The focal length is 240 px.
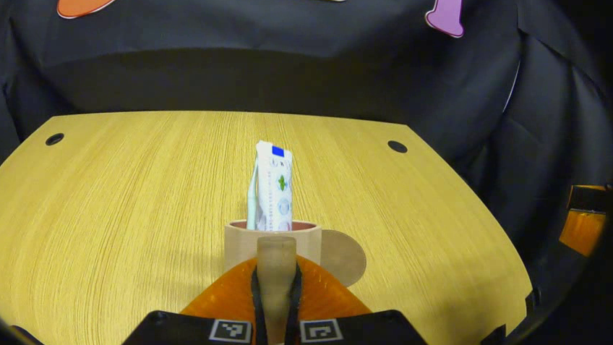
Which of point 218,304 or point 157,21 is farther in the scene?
point 157,21

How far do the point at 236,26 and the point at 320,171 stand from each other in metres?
0.387

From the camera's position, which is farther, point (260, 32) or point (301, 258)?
point (260, 32)

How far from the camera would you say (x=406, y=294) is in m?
0.265

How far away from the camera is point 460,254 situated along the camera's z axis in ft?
1.110

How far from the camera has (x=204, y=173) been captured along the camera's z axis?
0.374 m

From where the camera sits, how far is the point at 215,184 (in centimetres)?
36.2

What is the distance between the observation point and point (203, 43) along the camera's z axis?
0.385 metres

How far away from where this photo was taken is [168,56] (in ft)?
1.252

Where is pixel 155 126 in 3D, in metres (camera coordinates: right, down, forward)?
(-0.343, -0.121, 0.439)

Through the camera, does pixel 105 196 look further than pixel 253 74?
No

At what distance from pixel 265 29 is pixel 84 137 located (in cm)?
51.7

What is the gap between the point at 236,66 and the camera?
44.7 cm

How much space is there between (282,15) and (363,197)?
17.46 inches

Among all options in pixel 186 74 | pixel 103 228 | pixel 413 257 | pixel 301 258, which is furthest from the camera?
pixel 186 74

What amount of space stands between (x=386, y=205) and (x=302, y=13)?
0.465 m

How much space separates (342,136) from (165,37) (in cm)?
48.3

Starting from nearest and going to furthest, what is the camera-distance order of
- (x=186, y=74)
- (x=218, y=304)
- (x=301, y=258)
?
1. (x=218, y=304)
2. (x=301, y=258)
3. (x=186, y=74)

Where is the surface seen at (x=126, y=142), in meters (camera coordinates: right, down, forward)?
(-0.382, -0.073, 0.382)

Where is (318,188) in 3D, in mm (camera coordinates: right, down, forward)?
(21, 31, 401)

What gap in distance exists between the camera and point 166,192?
32.2cm

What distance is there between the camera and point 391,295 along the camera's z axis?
0.262 metres

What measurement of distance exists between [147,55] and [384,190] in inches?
23.79
